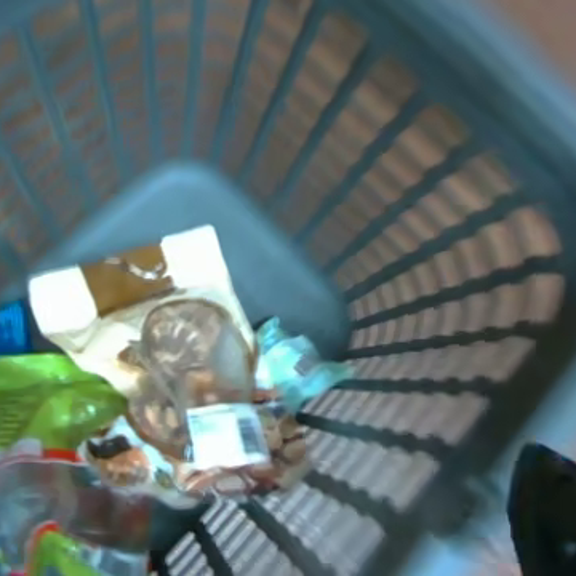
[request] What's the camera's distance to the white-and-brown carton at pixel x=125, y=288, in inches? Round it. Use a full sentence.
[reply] The depth of the white-and-brown carton at pixel x=125, y=288 is 16 inches.
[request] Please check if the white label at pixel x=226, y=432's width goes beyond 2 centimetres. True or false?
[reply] True
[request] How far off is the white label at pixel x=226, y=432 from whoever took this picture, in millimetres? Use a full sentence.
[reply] The estimated depth of the white label at pixel x=226, y=432 from the camera is 329 millimetres.
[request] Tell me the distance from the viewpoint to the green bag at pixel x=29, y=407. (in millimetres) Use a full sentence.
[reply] In this image, the depth of the green bag at pixel x=29, y=407 is roughly 356 millimetres.
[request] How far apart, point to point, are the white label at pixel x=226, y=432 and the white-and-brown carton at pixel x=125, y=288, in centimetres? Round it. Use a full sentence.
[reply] The distance separating the white label at pixel x=226, y=432 and the white-and-brown carton at pixel x=125, y=288 is roughly 15 centimetres.
